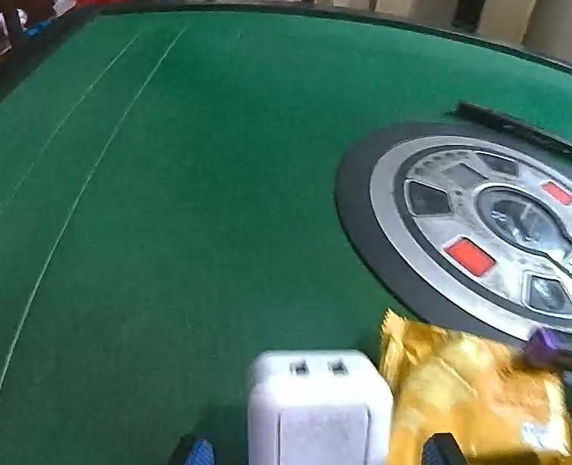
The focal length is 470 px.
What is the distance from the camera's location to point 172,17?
19.45 inches

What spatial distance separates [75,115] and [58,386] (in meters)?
0.21

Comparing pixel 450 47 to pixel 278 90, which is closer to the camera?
pixel 278 90

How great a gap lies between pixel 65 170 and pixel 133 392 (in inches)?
6.08

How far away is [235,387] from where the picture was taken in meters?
0.16

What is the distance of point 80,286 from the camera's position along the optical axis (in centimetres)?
18.6

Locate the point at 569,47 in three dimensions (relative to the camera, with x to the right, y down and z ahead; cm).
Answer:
(108.1, -79.5, 150.7)

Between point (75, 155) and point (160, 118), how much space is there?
0.206 ft

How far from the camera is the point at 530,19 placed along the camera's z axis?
1717 mm

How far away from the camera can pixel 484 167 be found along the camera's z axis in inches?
11.39

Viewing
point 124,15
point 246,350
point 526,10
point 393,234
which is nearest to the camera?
point 246,350

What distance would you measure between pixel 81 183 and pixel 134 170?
31 mm

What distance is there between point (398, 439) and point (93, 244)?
158 millimetres

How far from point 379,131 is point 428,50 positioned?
0.24m

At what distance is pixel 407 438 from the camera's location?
0.13 m

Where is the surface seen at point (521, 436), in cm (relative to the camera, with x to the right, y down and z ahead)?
(7.4, 6.1, 12.2)

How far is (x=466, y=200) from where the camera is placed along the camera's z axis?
257mm

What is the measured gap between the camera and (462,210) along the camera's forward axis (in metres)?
0.25

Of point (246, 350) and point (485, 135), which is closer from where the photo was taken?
point (246, 350)

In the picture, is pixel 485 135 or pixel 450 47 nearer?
pixel 485 135

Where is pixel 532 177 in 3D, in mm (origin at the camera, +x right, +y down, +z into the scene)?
(169, -45, 292)

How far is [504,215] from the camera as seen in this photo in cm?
25.1

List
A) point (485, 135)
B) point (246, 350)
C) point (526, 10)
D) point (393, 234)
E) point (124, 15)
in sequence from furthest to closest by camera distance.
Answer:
point (526, 10)
point (124, 15)
point (485, 135)
point (393, 234)
point (246, 350)
